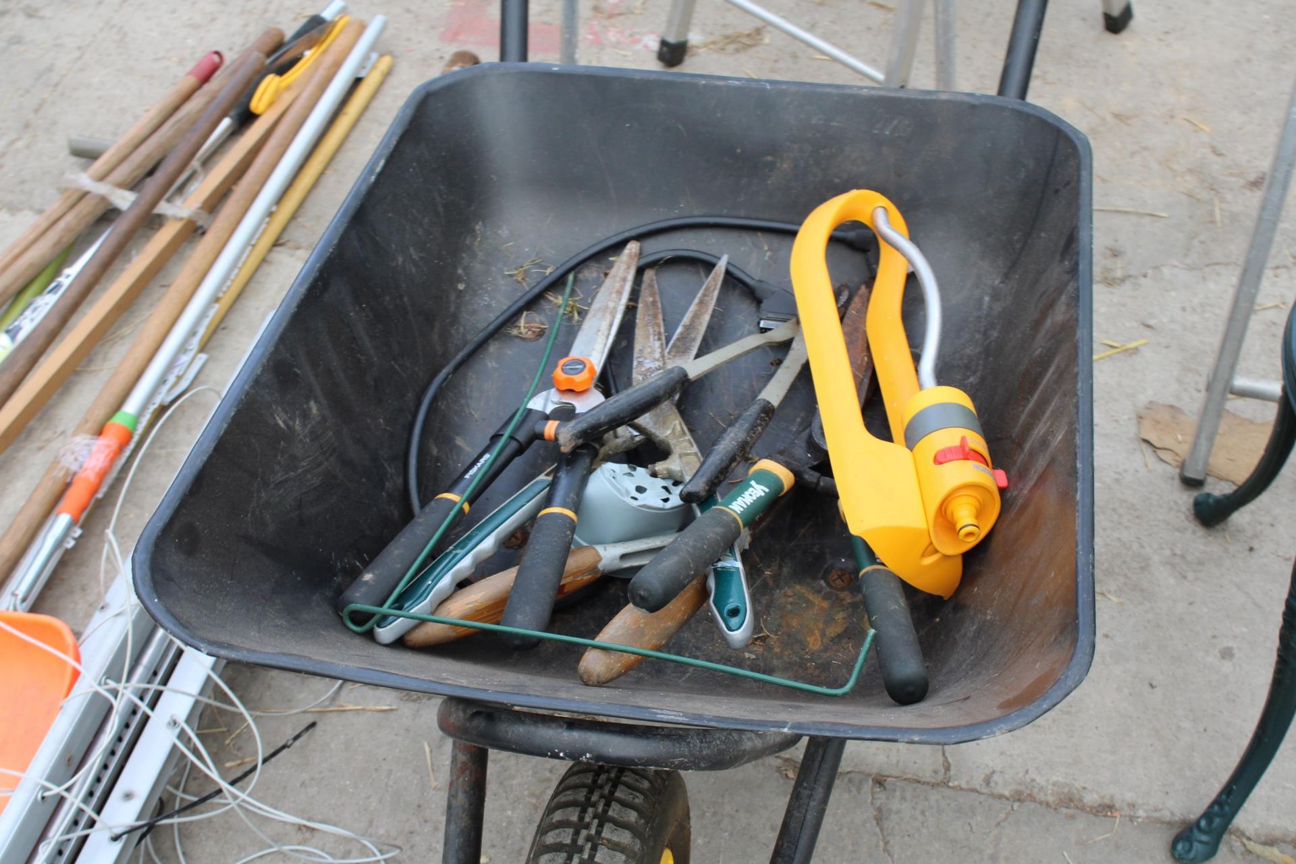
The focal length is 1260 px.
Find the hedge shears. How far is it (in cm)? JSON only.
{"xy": [526, 432], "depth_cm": 100.0}
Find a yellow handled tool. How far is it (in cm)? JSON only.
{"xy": [921, 415], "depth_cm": 92.0}
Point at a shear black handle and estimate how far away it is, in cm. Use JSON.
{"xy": [432, 521], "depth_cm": 94.2}
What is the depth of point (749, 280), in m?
1.173
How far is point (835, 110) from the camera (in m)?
1.140
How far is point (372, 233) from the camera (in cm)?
104.5
